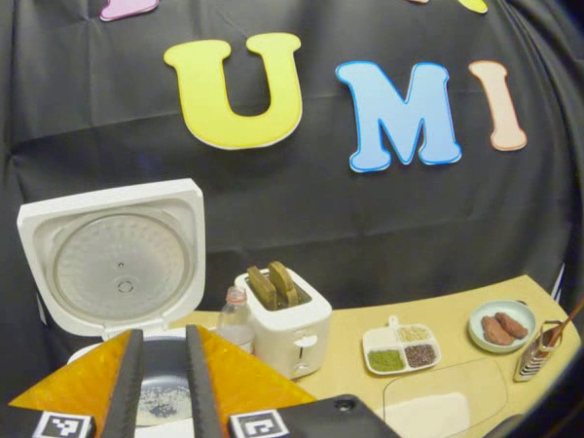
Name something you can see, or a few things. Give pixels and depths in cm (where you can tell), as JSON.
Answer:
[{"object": "wooden table", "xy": [454, 308]}, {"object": "white rice cooker", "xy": [120, 259], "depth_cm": 37.8}, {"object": "white toaster", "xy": [288, 317], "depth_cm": 50.7}, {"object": "small bottle", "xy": [234, 317], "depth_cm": 49.5}, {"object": "dark pot", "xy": [162, 400], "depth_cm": 39.9}]

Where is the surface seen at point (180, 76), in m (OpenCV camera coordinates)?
(-0.260, -0.421, 0.689)

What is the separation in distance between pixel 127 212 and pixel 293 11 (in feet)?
2.502

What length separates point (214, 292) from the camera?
0.828 m

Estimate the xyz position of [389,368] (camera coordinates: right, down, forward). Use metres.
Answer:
(0.227, 0.322, 0.534)

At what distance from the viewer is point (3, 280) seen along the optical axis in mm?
571

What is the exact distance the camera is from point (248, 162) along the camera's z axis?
0.763m

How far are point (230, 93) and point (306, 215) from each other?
1.317ft

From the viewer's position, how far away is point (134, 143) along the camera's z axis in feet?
2.324

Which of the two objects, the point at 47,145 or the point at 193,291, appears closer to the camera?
the point at 193,291

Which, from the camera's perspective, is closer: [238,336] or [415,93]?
[238,336]

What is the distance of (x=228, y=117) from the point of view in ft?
2.381

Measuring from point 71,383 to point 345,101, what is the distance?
0.828 meters

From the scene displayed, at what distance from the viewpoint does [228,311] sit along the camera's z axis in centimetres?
49.3

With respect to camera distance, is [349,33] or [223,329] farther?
[349,33]

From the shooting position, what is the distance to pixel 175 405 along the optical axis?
393 millimetres

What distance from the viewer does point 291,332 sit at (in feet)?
1.593

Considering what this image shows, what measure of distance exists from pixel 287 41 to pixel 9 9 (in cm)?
102.7
